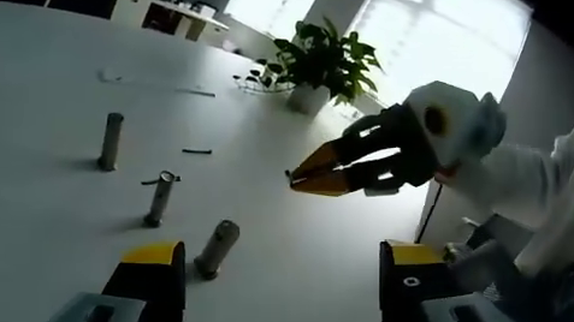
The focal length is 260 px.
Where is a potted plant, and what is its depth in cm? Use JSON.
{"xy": [324, 63], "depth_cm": 86.2}
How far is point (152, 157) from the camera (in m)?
0.308
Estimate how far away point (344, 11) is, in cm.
258.8
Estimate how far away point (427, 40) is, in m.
2.117
